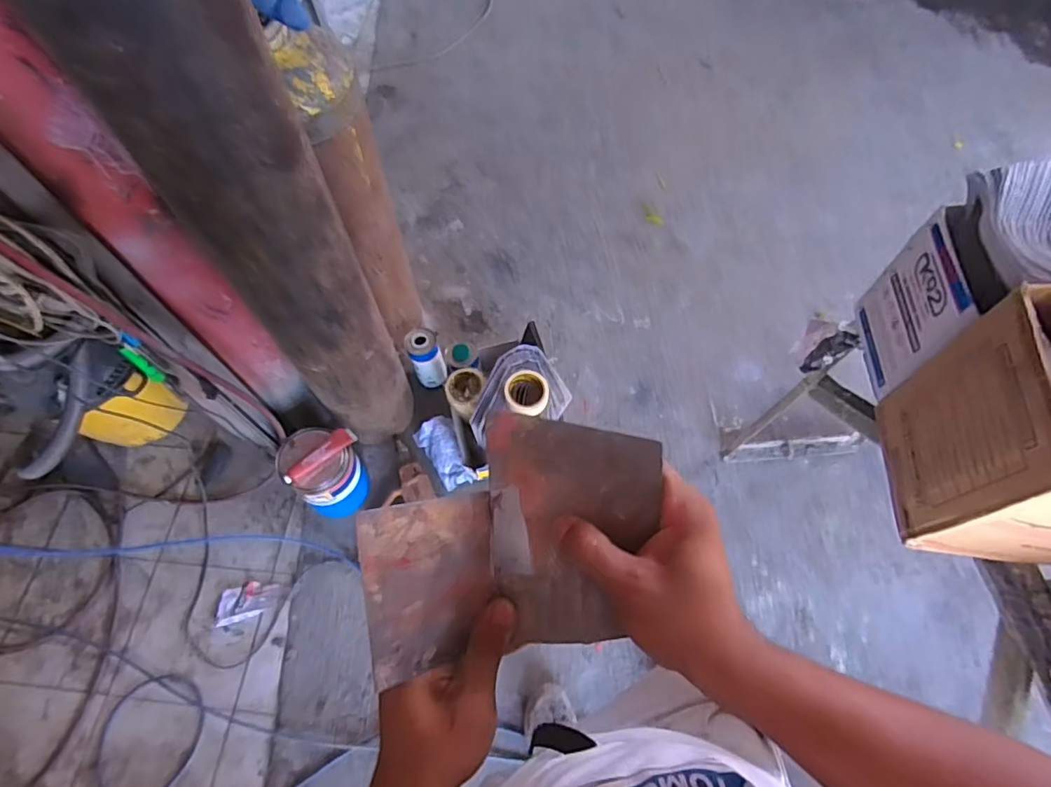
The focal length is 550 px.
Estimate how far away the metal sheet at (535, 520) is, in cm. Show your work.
Endpoints: (575, 424), (575, 643)
Physical size ≈ 12.6 cm
Apparent size = 643 - 424 = 219 px
Distance = focal length × physical size / apparent size = 550 × 12.6 / 219 = 31.6 cm
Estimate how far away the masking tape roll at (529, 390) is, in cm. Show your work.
Endpoints: (527, 369), (527, 416)
Physical size ≈ 10.8 cm
Apparent size = 416 - 369 = 47 px
Distance = focal length × physical size / apparent size = 550 × 10.8 / 47 = 126.4 cm
